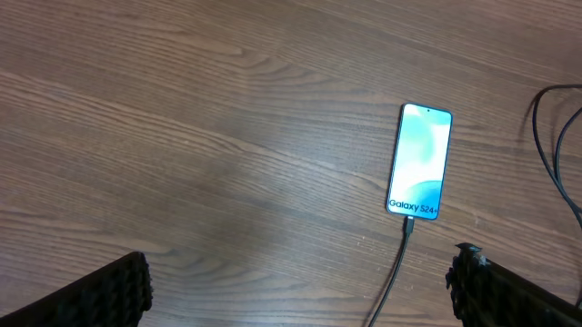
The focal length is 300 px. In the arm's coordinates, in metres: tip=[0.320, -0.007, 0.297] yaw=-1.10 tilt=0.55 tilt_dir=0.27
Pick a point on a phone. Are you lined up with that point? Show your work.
Phone: pixel (413, 200)
Spot straight below the gripper: (262, 207)
Error right in the image ≈ 0.207 m
Error up in the image ≈ 0.012 m
Image right, in the arm's axes = (cos(yaw), sin(yaw)) = (cos(-1.10), sin(-1.10)) = (0.454, -0.891)
Image up, in the arm's axes = (-sin(yaw), cos(yaw)) = (0.891, 0.454)
Move = error right × image right + error up × image up = 0.207 × (0.454, -0.891) + 0.012 × (0.891, 0.454) = (0.105, -0.179) m
Goal = tip + move = (0.320, -0.007) + (0.105, -0.179) = (0.425, -0.186) m
Length of the move = √(0.105² + (-0.179)²) = 0.208 m
Lined up (within 0.02 m)? 0.208 ≥ 0.02, so no
